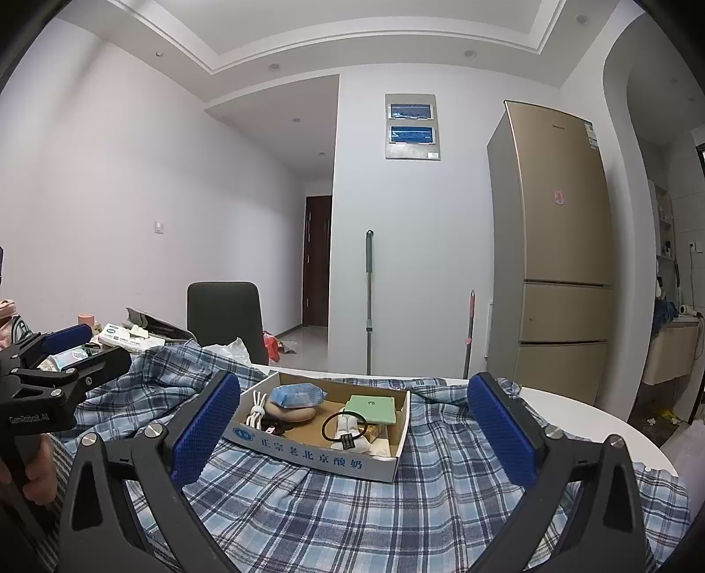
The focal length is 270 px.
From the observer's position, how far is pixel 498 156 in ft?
3.647

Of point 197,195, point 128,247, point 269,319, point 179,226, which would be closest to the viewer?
point 128,247

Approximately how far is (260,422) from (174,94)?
7.929 feet

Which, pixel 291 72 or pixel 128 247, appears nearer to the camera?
pixel 128 247

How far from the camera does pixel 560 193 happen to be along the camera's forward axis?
81.8 cm

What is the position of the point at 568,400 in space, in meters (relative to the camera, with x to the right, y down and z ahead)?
(0.440, 0.215, 0.385)

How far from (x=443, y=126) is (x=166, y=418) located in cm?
181.8

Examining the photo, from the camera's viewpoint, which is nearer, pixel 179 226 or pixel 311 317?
pixel 179 226

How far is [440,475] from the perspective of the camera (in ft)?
0.797

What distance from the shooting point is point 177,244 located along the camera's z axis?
1.797 meters

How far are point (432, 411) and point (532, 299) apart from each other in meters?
0.790

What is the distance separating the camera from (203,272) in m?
2.147

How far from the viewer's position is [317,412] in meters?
0.406

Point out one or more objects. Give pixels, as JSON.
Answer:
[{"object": "white table", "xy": [586, 414]}]

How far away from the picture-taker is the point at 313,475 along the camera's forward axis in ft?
0.846

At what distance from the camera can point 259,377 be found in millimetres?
476

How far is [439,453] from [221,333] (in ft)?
3.554

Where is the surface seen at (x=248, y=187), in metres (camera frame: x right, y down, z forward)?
(-1.148, -1.190, 2.696)
